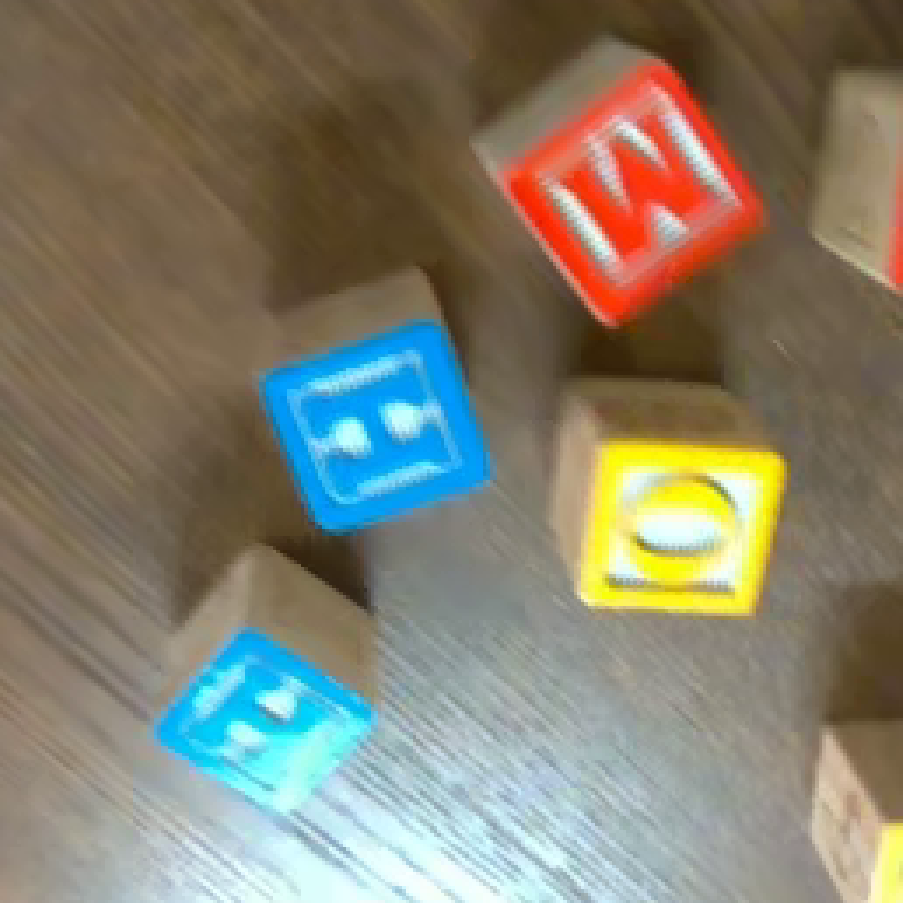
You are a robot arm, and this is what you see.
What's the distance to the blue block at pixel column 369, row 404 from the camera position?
18.0 cm or so.
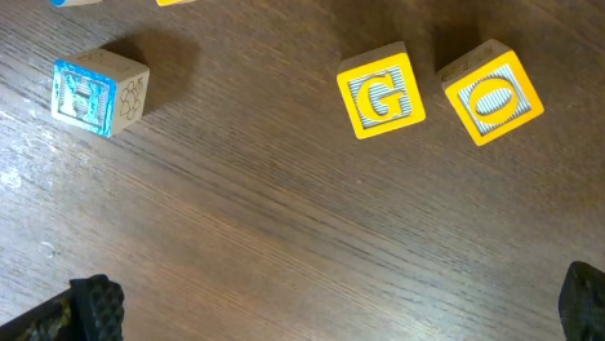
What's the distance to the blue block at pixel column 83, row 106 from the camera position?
19.2 cm or so.
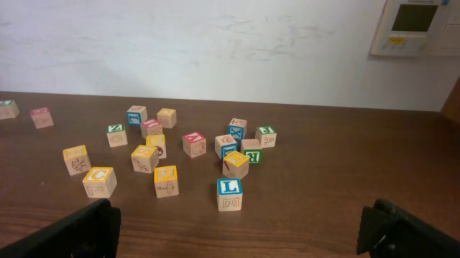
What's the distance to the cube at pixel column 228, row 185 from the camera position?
30.8 cm or so.
